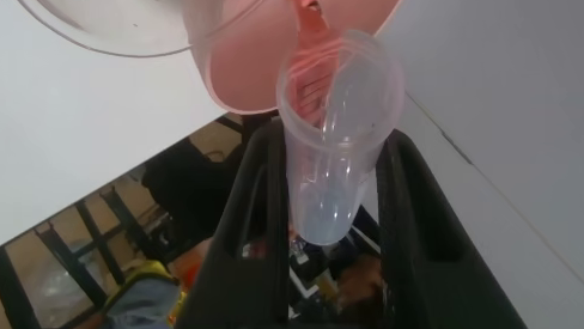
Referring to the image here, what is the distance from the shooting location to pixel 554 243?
356 millimetres

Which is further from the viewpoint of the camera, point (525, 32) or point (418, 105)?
point (418, 105)

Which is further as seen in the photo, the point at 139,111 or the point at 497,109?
the point at 497,109

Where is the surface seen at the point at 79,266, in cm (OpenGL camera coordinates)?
(-46.2, -22.1, -85.4)

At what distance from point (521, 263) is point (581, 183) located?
0.146 m

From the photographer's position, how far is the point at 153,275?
723mm

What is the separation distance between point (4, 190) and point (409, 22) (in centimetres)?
35.8

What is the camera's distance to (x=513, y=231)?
0.394 metres

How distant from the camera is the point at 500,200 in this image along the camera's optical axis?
38.6cm

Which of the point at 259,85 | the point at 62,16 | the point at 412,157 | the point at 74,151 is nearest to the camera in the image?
the point at 412,157

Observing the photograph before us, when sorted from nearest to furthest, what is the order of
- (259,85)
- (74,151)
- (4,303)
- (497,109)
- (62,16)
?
1. (62,16)
2. (259,85)
3. (74,151)
4. (497,109)
5. (4,303)

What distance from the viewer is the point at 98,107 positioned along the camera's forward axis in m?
0.270

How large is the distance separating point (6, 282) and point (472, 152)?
0.846 metres

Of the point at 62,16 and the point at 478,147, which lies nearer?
the point at 62,16

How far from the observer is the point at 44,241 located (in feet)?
2.683

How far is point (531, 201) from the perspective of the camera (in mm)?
352

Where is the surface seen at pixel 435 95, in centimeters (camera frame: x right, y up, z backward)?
(14.3, 6.9, -38.4)

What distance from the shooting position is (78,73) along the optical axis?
0.770 ft

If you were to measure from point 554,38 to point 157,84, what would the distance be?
278mm

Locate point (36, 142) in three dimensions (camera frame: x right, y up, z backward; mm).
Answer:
(-171, 15, -261)

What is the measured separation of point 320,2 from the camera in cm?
27.2

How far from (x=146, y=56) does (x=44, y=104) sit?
68 mm

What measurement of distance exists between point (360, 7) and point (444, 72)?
5.12 inches
